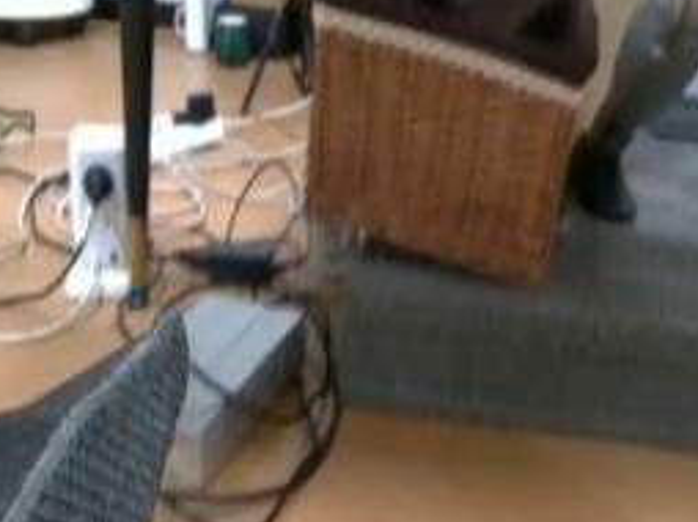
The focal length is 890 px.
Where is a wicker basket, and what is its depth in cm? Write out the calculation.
Position in the image: (443, 138)
Opposite edges: (313, 115), (562, 184)
Size in pixels = √((562 - 313)² + (184 - 115)²) = 258 px
Real size ≈ 28.8 cm
Distance from the camera = focal length × real size / size in pixels = 890 × 28.8 / 258 = 99.3 cm
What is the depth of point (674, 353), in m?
0.99
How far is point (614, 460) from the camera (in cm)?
99.2
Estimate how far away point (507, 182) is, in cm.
101.1
